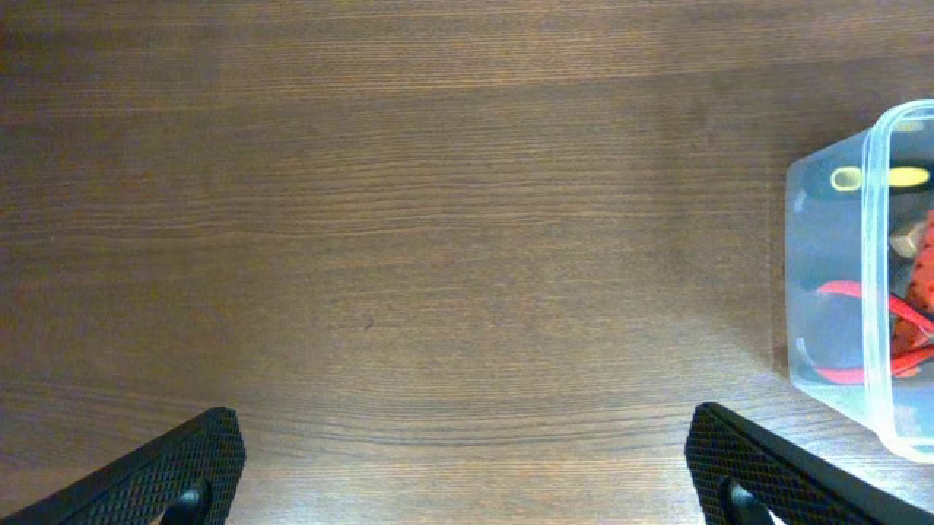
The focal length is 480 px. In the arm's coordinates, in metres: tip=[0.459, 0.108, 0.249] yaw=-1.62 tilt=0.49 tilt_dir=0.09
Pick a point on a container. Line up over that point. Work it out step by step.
Container: at (832, 277)
Going straight down, the gripper lands at: (493, 318)
Offset right in the picture ≈ 0.211 m
Offset up in the picture ≈ 0.031 m
Picture right, in the arm's axes = (cos(yaw), sin(yaw)) = (cos(-1.62), sin(-1.62)) = (-0.049, -0.999)
Picture up, in the arm's axes = (-sin(yaw), cos(yaw)) = (0.999, -0.049)
Move = offset right * picture right + offset up * picture up = 0.211 * (-0.049, -0.999) + 0.031 * (0.999, -0.049) = (0.021, -0.212) m
Goal = tip + move = (0.459, 0.108) + (0.021, -0.212) = (0.480, -0.104) m
Distance to move = sqrt(0.021^2 + (-0.212)^2) = 0.213 m
Lined up to begin with (within 0.02 m)? 0.213 >= 0.02, so no
